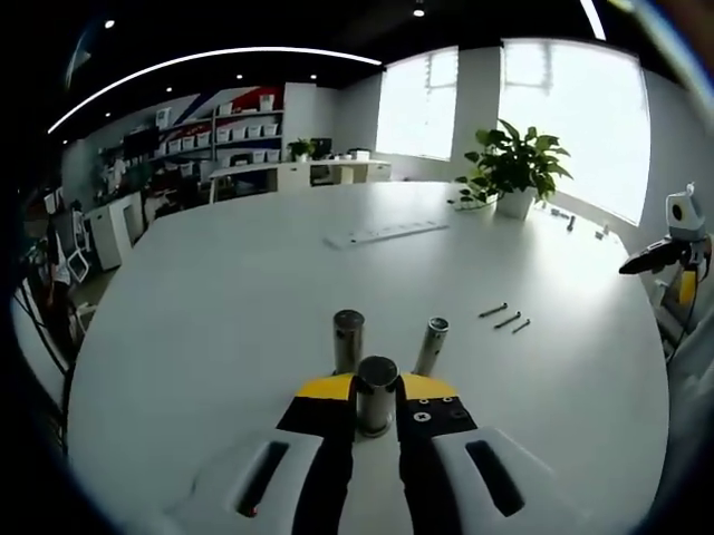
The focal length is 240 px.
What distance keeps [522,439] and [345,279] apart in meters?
0.26

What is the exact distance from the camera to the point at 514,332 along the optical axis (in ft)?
0.73

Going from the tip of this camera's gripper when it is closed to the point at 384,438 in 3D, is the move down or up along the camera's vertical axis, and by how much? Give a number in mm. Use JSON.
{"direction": "down", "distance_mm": 52}

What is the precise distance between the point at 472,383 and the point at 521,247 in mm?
415

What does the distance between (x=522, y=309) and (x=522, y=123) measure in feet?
8.61

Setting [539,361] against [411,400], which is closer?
[411,400]

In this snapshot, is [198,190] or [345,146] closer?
[198,190]

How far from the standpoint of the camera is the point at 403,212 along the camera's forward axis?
60.8 cm

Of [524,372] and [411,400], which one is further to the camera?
[524,372]

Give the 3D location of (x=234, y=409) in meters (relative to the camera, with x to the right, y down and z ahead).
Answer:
(-0.101, 0.102, 0.130)

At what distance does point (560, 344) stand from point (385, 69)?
472.9 centimetres

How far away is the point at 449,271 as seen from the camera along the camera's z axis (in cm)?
33.8

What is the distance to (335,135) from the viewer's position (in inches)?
187.81

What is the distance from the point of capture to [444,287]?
11.79 inches

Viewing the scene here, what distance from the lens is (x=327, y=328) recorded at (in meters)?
0.22

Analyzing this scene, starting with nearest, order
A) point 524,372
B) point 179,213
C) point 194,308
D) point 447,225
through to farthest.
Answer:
point 524,372 → point 194,308 → point 447,225 → point 179,213

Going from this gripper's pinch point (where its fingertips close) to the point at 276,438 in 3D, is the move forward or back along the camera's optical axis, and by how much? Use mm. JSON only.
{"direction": "back", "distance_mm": 61}

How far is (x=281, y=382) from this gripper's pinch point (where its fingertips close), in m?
0.09

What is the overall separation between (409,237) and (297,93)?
535.0cm

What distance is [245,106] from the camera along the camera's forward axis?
3.52 metres

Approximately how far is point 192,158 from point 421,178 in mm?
4313

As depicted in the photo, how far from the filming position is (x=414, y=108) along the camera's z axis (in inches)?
115.65

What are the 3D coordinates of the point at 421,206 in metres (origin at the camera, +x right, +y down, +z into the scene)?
(0.148, -0.198, 0.689)

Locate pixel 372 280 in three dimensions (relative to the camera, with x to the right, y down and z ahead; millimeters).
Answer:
(0, 11, 303)

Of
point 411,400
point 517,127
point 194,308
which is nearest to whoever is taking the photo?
point 411,400

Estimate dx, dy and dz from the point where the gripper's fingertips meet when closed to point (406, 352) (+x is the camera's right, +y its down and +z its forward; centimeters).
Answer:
(2.7, 1.3, 8.4)

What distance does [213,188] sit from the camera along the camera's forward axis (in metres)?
2.17
